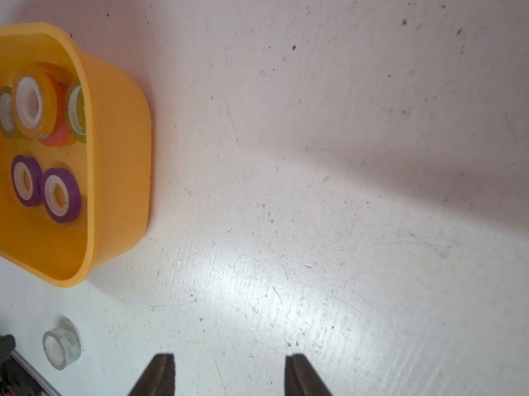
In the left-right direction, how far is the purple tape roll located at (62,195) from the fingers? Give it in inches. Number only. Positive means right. -7.3
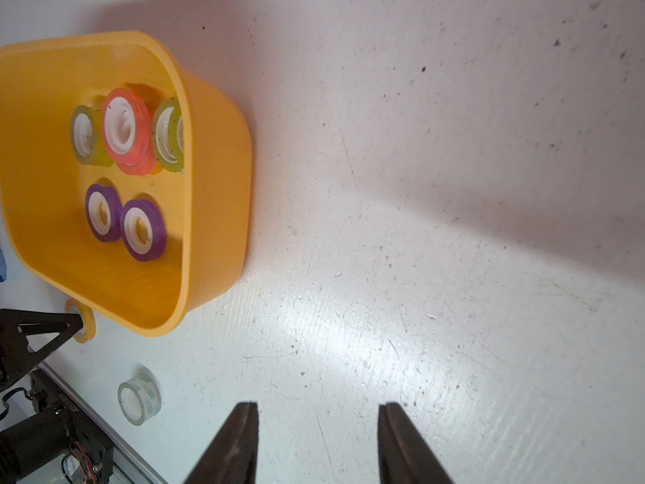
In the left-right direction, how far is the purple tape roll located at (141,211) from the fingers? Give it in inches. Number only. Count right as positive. -6.6
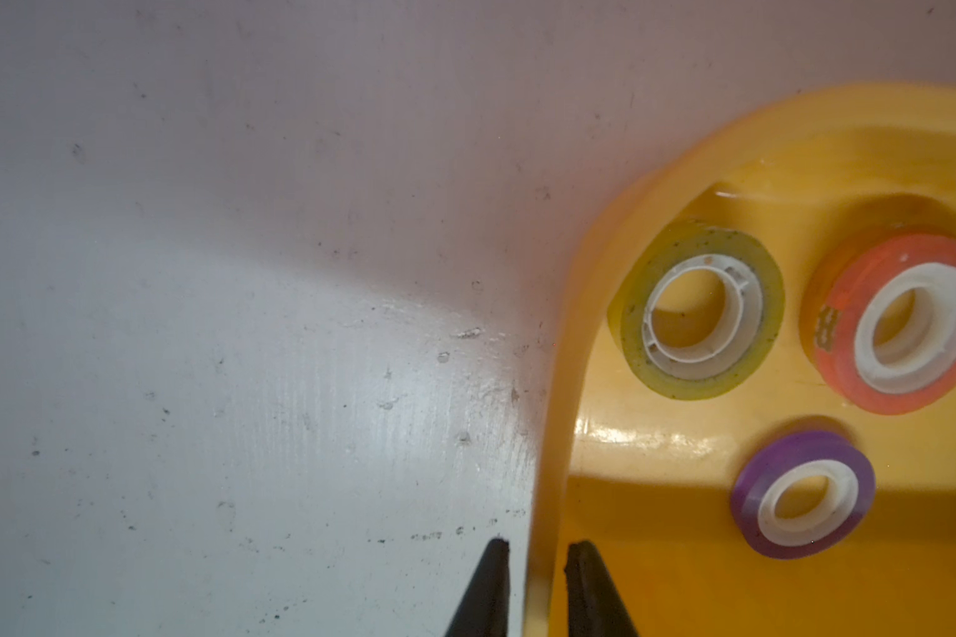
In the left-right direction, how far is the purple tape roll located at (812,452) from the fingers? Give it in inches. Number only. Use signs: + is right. +4.1
